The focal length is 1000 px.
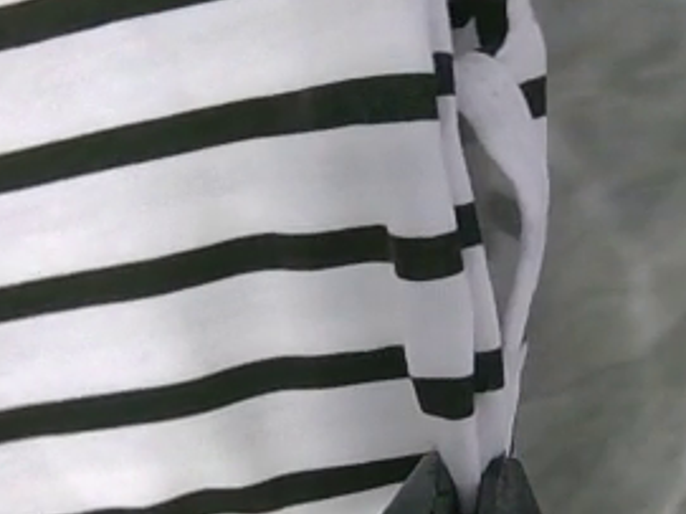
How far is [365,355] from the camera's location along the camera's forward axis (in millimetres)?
165

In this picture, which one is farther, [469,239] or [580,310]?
[580,310]

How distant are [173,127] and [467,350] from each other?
0.056 m

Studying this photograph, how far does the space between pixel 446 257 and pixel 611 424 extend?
78 millimetres

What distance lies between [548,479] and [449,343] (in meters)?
0.070

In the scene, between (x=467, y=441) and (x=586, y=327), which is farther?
(x=586, y=327)

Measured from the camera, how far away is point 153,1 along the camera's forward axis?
6.01 inches

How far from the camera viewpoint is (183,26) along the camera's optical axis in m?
0.154

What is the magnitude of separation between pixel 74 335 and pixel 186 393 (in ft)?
0.064

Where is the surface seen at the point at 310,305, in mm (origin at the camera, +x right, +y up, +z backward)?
(-5, -8, -164)

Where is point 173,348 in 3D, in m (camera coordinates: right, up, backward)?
(-0.027, -0.015, -0.168)

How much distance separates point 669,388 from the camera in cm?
20.2

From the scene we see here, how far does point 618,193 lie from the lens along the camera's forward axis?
18.7 centimetres

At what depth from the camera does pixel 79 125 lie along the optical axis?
158mm

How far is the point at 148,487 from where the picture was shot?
0.574 ft

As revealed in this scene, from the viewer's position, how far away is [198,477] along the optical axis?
6.86 inches

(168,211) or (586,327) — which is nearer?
(168,211)

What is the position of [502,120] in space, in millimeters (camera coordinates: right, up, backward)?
(25, 21, -154)

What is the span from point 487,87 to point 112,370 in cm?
7.6

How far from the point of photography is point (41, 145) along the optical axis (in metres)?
0.159

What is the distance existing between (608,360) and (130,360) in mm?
93
